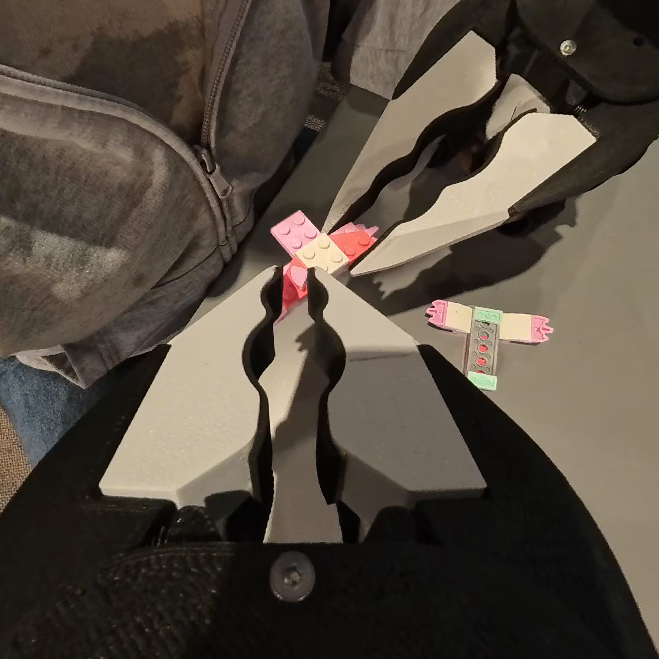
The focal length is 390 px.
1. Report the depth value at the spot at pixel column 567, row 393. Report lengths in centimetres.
The spot at pixel column 567, row 393 sits about 24.5cm away.
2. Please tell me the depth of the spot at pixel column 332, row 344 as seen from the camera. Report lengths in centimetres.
It's roughly 10.0cm from the lens.
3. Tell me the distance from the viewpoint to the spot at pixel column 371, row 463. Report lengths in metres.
Somewhere near 0.071m.
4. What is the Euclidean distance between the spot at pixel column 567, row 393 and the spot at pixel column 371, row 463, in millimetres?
roughly 218mm
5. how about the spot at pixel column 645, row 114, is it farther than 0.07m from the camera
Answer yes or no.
yes
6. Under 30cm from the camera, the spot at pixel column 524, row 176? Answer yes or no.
yes
